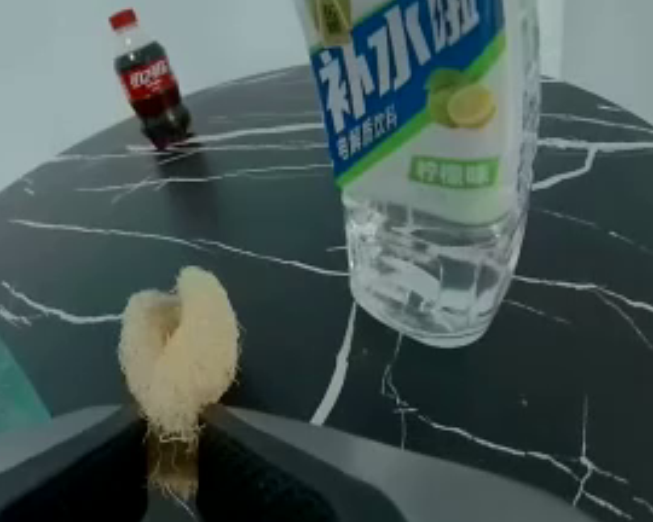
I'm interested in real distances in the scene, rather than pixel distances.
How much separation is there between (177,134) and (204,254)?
224 millimetres

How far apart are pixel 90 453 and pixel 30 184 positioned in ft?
1.676

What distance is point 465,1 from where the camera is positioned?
0.075 m

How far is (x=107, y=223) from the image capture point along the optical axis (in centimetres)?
27.4

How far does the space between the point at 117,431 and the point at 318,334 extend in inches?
4.18

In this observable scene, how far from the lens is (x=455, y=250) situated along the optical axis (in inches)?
4.93

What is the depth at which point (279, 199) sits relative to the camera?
263mm

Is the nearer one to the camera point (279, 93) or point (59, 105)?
point (279, 93)

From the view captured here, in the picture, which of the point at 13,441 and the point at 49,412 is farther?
the point at 49,412

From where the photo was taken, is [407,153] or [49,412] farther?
[49,412]

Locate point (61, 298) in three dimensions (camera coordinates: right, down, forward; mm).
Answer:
(-177, 30, 206)

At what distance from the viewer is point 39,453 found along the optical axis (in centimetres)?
5.8

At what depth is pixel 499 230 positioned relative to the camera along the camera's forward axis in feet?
0.393

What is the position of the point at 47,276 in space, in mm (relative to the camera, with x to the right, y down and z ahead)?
(-212, 17, 227)

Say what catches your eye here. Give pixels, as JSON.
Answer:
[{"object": "brush", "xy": [182, 344]}]

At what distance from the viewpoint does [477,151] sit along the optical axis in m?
0.099

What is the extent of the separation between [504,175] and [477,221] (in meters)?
0.016

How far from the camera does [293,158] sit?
30.8cm
